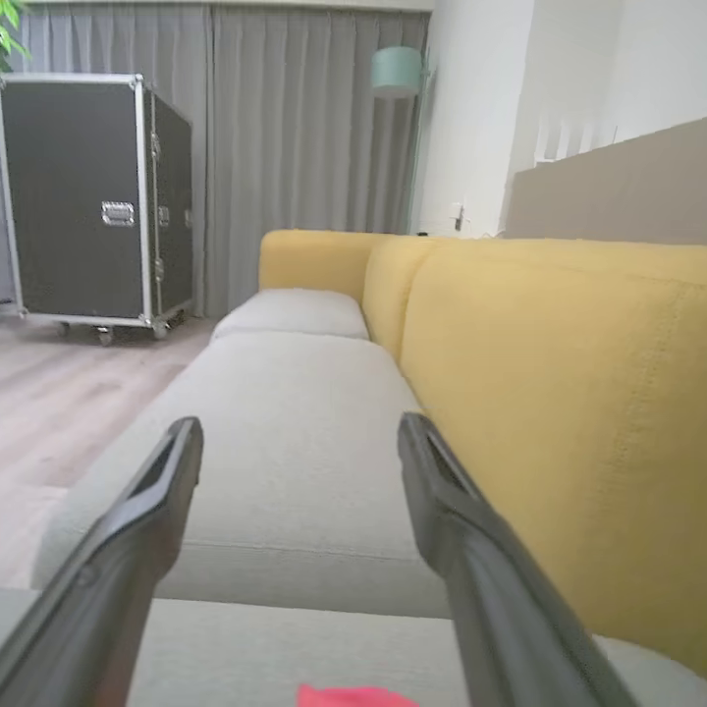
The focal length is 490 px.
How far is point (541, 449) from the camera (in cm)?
54.4
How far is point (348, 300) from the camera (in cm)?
230.5
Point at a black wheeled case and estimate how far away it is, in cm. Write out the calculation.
Location: (86, 202)
Opposite edges: (92, 75), (98, 331)
Span in the image = sqrt((98 - 92)**2 + (331 - 75)**2) = 256 px
Real span ~ 117.5 cm
Distance = focal length * real span / span in the image = 490 * 117.5 / 256 = 224.9 cm
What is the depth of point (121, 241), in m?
2.37
